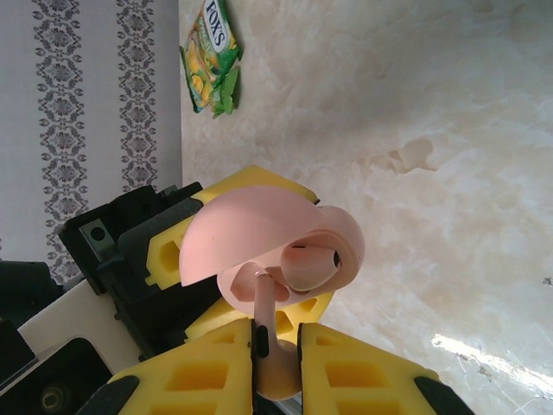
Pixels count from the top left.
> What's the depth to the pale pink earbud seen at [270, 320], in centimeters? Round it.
The depth is 9 centimeters.
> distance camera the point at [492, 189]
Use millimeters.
About 230 millimeters from the camera.
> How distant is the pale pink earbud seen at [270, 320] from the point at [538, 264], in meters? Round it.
The distance is about 0.21 meters.
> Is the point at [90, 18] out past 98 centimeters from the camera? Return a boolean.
false
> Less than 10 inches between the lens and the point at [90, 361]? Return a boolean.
true
